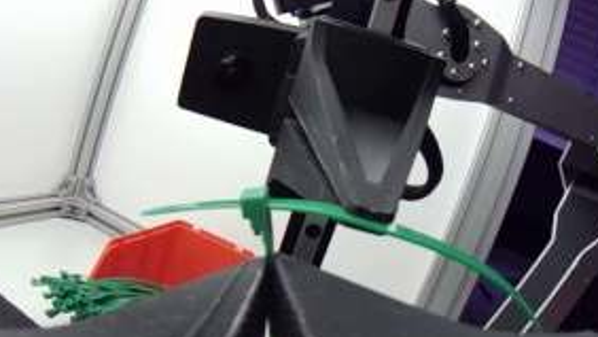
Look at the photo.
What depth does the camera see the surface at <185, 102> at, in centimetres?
The surface at <185, 102> sits about 20.3cm away.
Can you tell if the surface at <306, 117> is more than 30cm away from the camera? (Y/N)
N
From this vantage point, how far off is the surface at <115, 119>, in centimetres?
Maybe 91.7cm.
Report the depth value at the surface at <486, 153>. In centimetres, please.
70.7cm from the camera.
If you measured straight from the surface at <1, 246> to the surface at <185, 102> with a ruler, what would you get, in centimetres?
Close to 65.2cm.
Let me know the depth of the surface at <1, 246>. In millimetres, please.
666mm or so.
